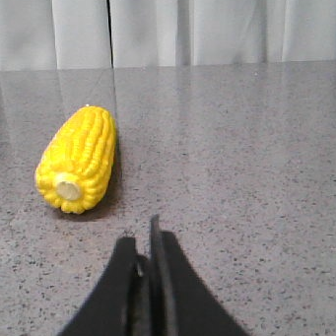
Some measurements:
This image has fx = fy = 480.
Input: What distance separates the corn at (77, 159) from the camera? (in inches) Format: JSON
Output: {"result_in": 13.0}
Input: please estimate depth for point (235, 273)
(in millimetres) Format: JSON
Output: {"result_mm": 284}
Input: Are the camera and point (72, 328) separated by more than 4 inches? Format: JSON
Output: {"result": false}
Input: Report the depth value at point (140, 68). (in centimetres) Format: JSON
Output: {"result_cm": 76.8}
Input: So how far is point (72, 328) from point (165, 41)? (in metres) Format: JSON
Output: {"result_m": 0.721}
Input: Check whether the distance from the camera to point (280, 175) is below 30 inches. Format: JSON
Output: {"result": true}
